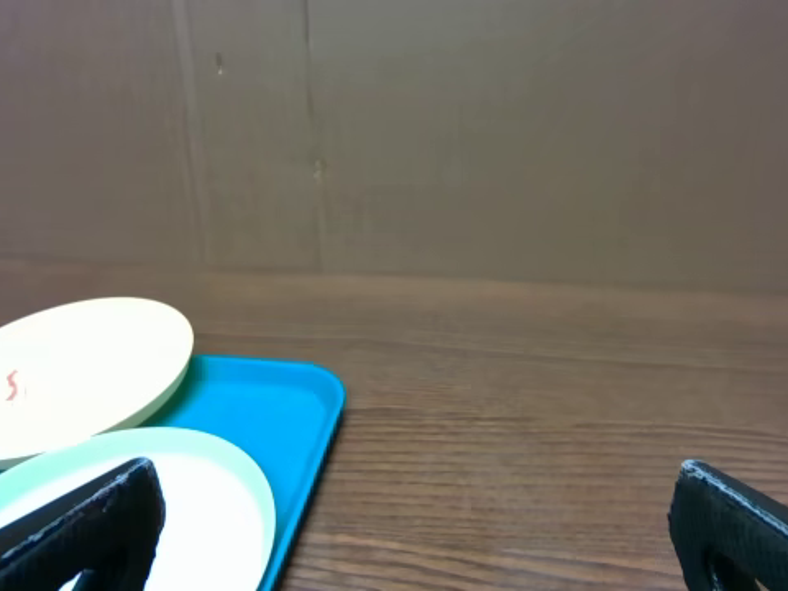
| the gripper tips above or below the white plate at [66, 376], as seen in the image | below |
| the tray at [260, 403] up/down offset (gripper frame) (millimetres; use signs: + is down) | 174 |
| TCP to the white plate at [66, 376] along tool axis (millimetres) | 283 |
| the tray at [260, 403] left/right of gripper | left |
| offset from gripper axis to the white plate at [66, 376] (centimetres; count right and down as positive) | -28, 17 |
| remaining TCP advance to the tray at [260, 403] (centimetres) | 26 |
